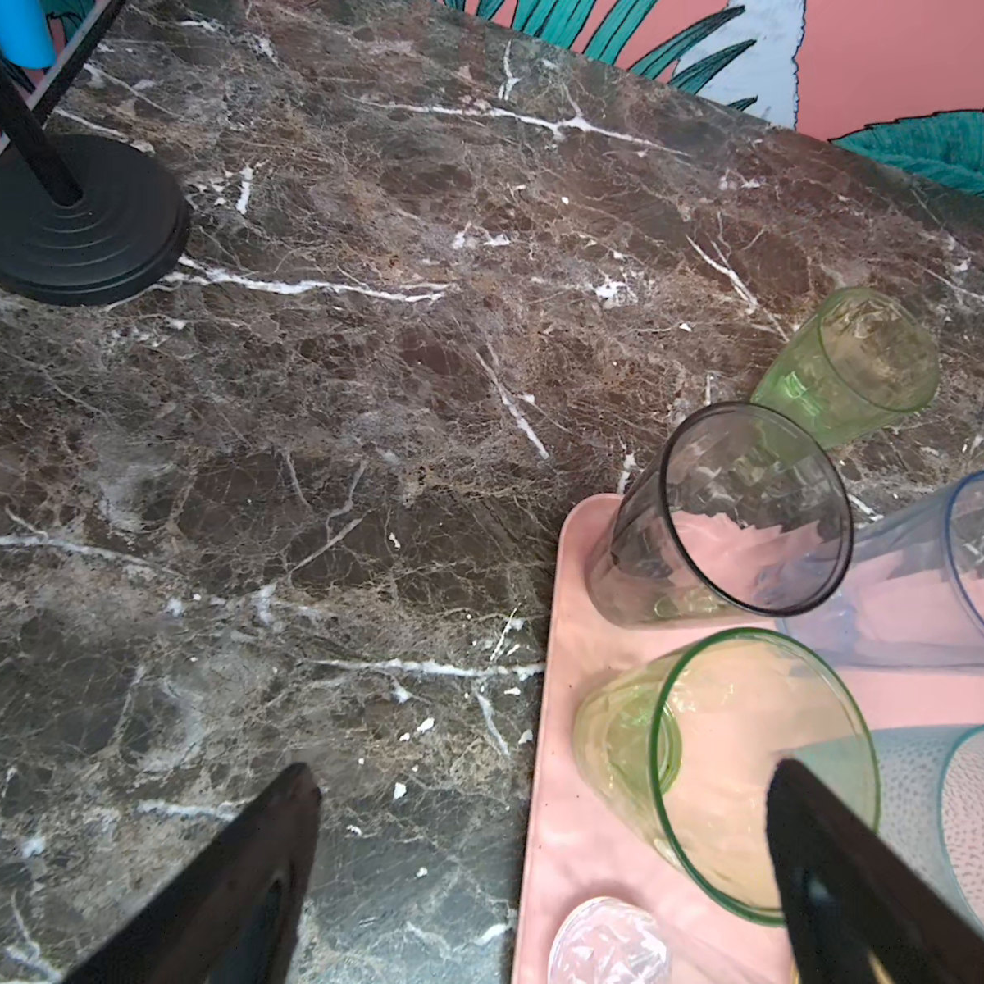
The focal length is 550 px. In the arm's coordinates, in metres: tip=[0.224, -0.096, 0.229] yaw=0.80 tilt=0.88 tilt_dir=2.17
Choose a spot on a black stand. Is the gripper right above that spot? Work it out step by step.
Black stand: pixel (75, 210)
Where the gripper would land: (432, 746)
Gap right in the image ~ -0.229 m
Gap up in the image ~ 0.274 m
Image right, in the arm's axes = (cos(yaw), sin(yaw)) = (cos(0.80), sin(0.80)) = (0.697, 0.717)
Image up, in the arm's axes = (-sin(yaw), cos(yaw)) = (-0.717, 0.697)
Move = gap right * image right + gap up * image up = -0.229 * (0.697, 0.717) + 0.274 * (-0.717, 0.697) = (-0.356, 0.027) m
New position = tip + move = (0.224, -0.096) + (-0.356, 0.027) = (-0.132, -0.069) m
Distance to move = sqrt((-0.356)**2 + 0.027**2) = 0.357 m
Lined up (within 0.02 m)? 0.357 >= 0.02, so no
